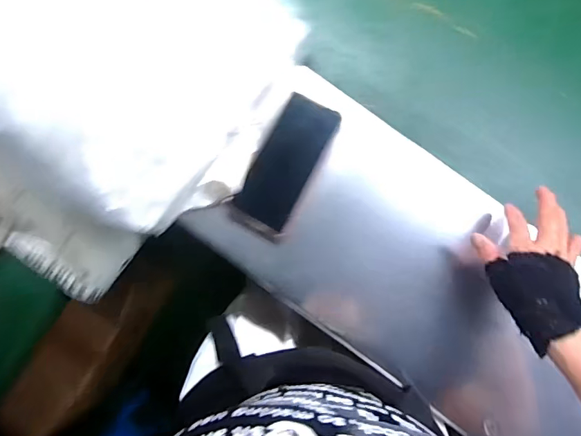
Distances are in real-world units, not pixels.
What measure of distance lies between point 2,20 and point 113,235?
28.2cm

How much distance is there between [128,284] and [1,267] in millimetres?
373

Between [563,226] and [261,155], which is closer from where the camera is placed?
[563,226]

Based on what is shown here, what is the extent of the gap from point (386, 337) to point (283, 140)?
10.21 inches

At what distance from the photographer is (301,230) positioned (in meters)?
0.52

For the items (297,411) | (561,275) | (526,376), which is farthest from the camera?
(526,376)

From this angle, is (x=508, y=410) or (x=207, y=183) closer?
(x=207, y=183)

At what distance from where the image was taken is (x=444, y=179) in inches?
20.68

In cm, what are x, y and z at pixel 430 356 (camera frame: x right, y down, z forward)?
(16.9, 16.7, 54.3)

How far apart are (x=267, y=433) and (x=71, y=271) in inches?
18.10

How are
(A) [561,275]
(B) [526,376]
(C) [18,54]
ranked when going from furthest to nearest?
(B) [526,376]
(C) [18,54]
(A) [561,275]

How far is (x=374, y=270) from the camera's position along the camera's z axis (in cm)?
53.2

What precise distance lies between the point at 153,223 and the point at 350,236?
22.8 centimetres

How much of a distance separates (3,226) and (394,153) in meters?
0.53

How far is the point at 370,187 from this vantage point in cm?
52.8

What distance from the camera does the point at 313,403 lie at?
31.6cm

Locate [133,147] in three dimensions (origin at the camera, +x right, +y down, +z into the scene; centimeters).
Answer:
(-17.4, -7.7, 49.7)

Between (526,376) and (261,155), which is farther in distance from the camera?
(526,376)

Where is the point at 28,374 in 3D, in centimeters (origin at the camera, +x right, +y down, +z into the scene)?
(-55.5, 33.1, 95.6)

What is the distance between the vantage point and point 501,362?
0.61 metres

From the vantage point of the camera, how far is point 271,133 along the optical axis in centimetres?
52.7

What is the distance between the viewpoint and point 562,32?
54.1cm

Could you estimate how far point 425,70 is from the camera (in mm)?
580
